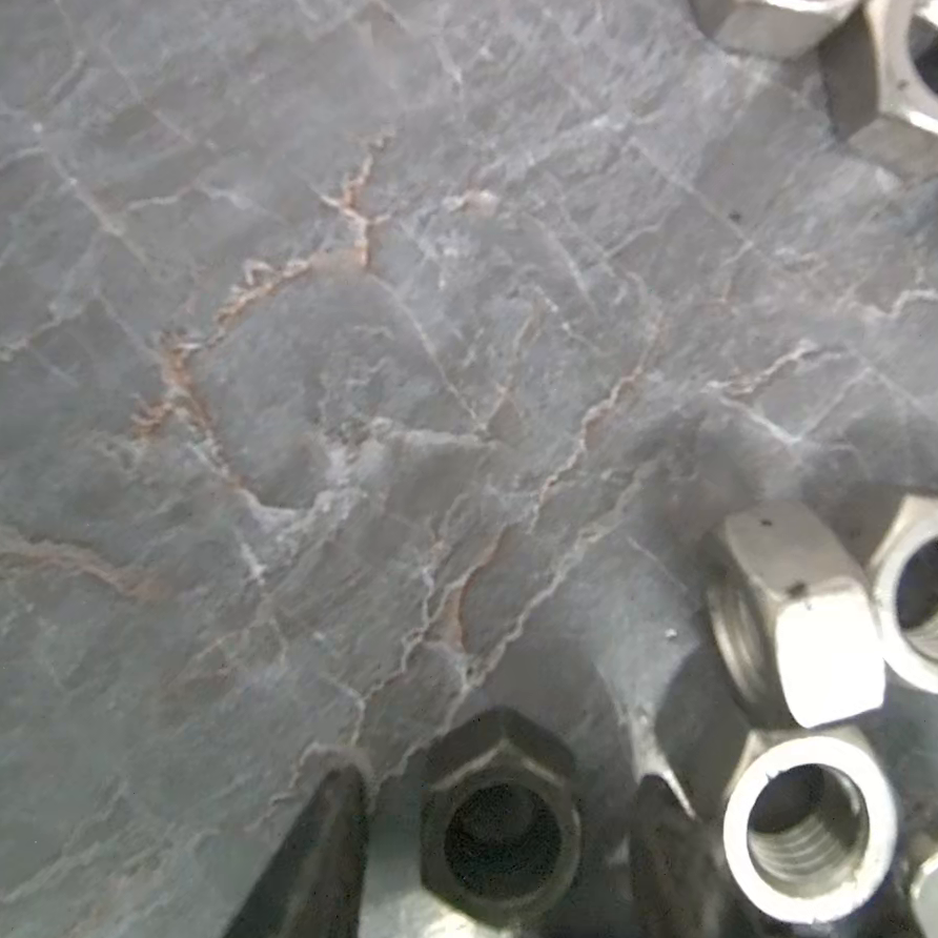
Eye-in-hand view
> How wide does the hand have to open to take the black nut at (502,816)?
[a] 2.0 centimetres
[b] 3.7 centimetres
[a] 2.0 centimetres
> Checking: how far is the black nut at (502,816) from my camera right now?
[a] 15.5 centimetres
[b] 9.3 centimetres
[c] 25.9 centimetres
[b] 9.3 centimetres
